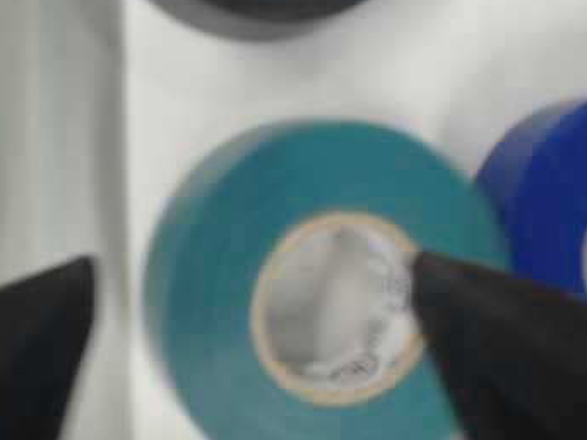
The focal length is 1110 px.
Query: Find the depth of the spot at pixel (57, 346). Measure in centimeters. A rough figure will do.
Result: The camera is 12 cm from the spot at pixel (57, 346).
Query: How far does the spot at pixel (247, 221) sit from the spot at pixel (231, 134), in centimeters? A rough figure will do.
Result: Roughly 3 cm in a straight line.
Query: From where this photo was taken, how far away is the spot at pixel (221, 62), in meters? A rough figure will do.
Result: About 0.23 m from the camera.
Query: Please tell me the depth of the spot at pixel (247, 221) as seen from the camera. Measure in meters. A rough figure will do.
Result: About 0.21 m.
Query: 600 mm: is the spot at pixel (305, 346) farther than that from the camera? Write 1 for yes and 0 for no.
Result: 0
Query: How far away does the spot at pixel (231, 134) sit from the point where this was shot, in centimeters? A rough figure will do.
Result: 23 cm, roughly.
